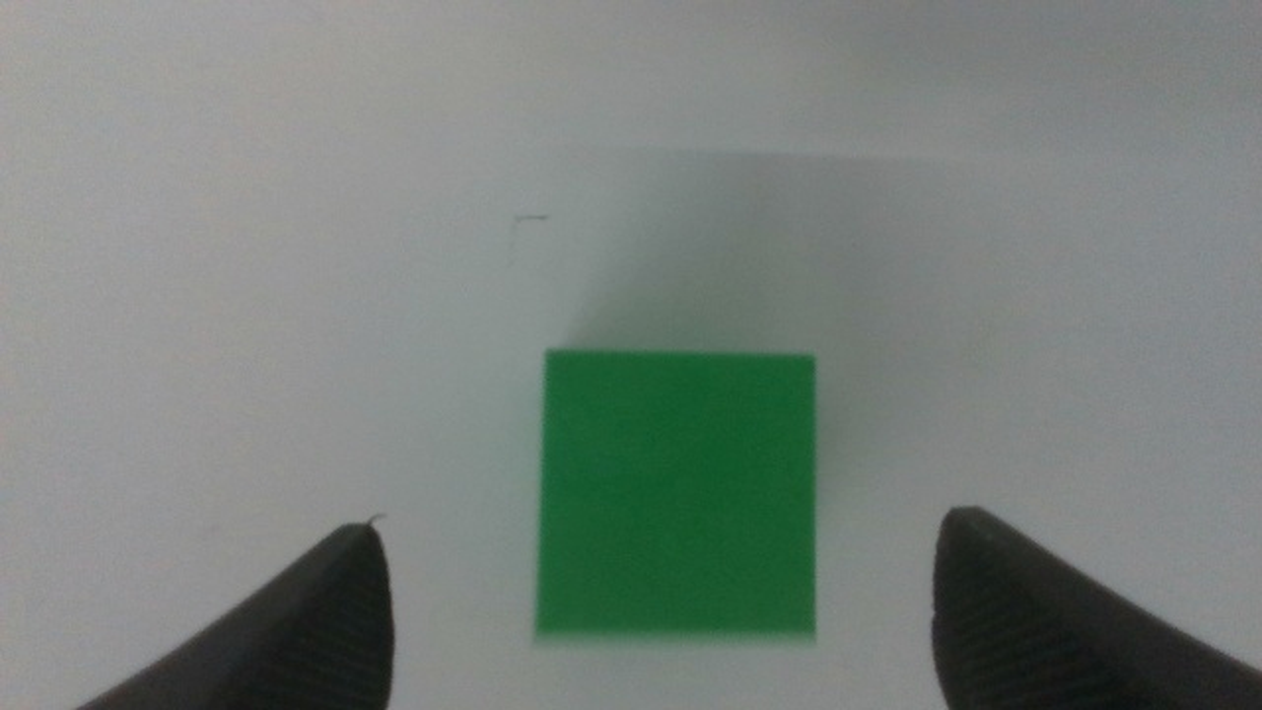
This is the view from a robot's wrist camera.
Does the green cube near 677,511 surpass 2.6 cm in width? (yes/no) Yes
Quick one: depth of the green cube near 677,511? 15.0 cm
